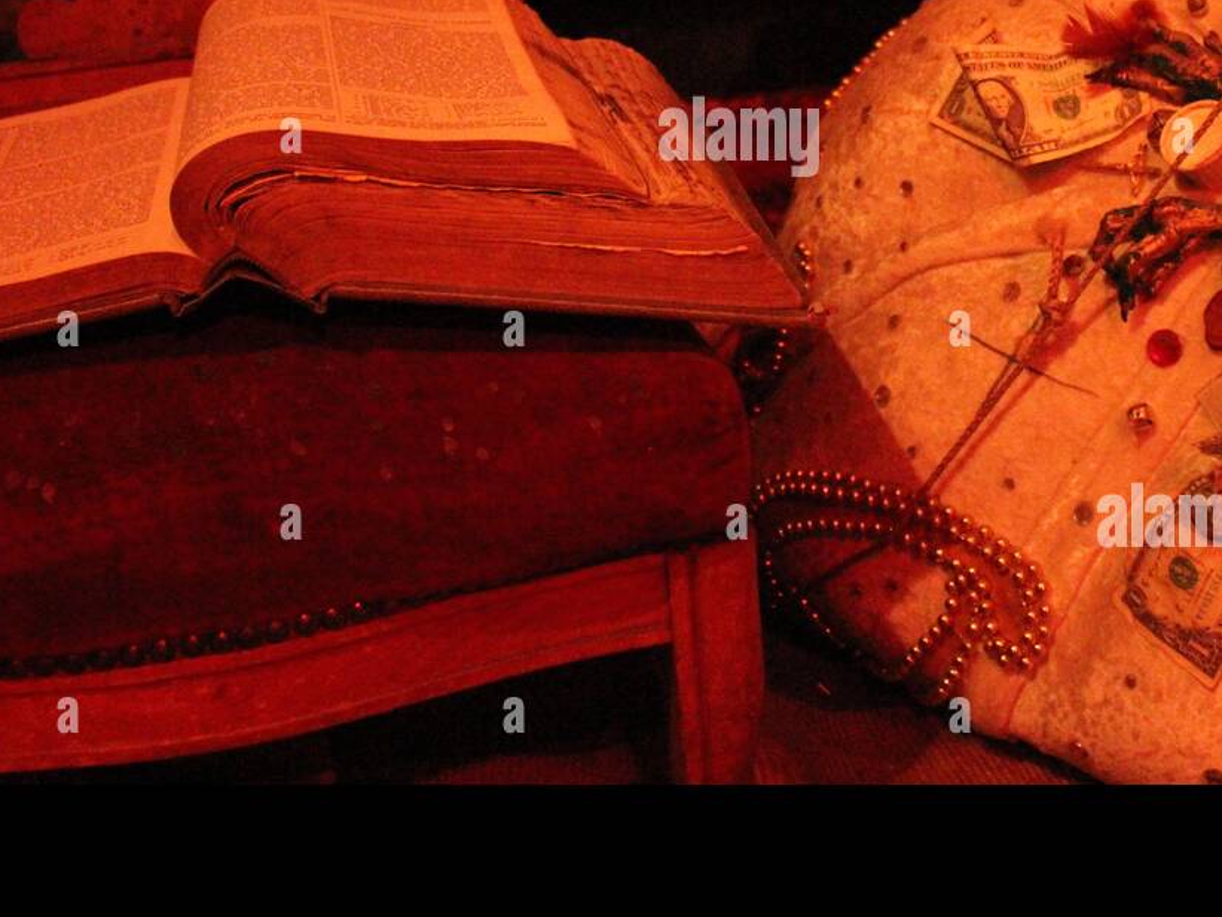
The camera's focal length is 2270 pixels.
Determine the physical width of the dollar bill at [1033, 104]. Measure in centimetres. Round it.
~6 cm
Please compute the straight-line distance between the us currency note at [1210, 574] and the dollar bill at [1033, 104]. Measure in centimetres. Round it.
~26 cm
